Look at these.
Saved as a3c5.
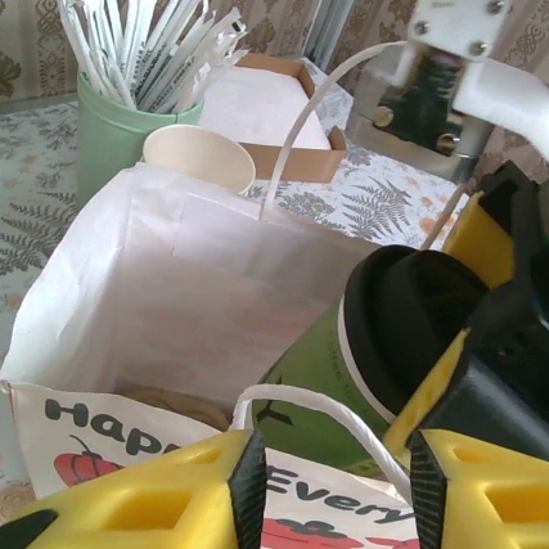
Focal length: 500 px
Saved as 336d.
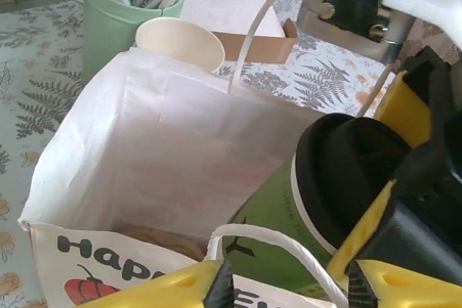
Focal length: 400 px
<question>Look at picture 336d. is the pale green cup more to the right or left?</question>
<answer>left</answer>
